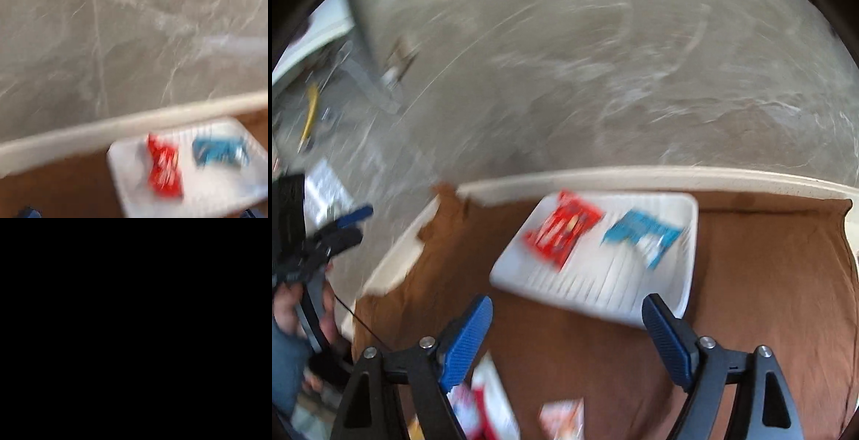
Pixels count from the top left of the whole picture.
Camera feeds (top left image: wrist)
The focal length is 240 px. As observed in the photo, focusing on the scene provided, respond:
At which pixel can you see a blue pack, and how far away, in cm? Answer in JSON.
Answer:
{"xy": [219, 151], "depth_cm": 45.1}

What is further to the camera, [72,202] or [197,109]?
[197,109]

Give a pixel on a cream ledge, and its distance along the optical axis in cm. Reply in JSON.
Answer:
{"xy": [185, 114], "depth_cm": 52.6}

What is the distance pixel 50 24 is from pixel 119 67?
0.147 meters

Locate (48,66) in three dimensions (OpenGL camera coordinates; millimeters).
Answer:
(-135, 70, -363)

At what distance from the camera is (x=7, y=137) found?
393mm

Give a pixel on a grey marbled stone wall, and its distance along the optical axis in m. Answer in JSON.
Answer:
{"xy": [78, 21], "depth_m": 0.347}

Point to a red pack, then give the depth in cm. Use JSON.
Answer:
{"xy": [165, 167], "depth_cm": 41.0}

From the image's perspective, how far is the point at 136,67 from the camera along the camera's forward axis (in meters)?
0.438

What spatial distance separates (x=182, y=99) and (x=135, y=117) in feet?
0.361

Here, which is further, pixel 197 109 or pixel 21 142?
pixel 197 109

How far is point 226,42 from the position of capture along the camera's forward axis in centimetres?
47.3

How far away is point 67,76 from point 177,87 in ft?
0.740

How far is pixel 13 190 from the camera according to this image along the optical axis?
408 millimetres

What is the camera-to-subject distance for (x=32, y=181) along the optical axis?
16.89 inches

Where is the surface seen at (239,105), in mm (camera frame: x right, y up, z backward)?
(264, 16, -561)

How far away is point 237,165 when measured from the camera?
450 millimetres

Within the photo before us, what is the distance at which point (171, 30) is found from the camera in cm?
42.7

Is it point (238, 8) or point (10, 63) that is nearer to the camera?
point (10, 63)

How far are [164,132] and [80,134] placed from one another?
17.8 centimetres

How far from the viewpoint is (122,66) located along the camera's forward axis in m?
0.427
